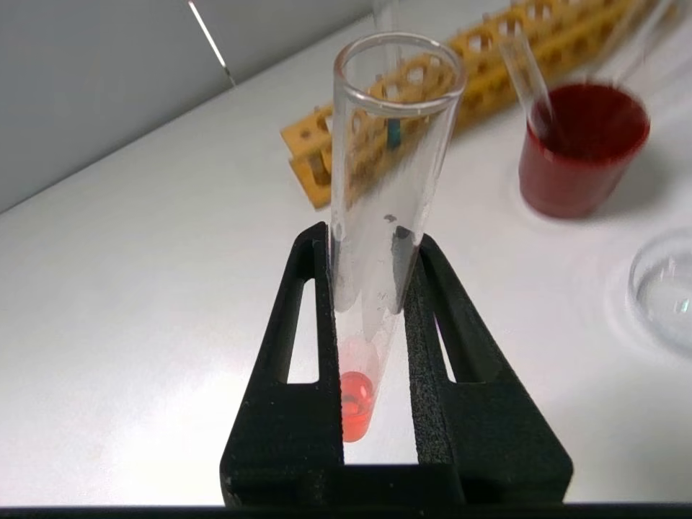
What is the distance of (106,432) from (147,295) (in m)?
0.134

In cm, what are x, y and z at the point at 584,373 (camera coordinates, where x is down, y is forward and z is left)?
(8.6, 35.9, -18.1)

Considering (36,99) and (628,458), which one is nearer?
(628,458)

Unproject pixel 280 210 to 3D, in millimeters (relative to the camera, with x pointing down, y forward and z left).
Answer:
(-51, 480, 69)

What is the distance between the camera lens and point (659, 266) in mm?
382

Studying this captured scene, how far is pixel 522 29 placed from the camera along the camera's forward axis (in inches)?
15.96

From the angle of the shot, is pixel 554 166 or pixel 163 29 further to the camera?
pixel 163 29

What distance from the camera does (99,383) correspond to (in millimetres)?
438

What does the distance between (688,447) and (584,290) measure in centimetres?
12.6

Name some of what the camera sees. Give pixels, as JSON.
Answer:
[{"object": "tube", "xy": [375, 179]}]

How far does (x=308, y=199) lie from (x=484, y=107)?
7.77 inches

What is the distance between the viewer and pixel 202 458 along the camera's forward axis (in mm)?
387

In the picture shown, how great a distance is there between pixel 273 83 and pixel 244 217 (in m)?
0.185

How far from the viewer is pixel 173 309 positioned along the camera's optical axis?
0.456m

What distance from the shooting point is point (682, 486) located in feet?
1.045

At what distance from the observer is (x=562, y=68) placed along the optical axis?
1.537 feet

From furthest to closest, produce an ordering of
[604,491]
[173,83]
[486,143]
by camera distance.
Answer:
1. [173,83]
2. [486,143]
3. [604,491]

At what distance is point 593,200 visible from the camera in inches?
15.04
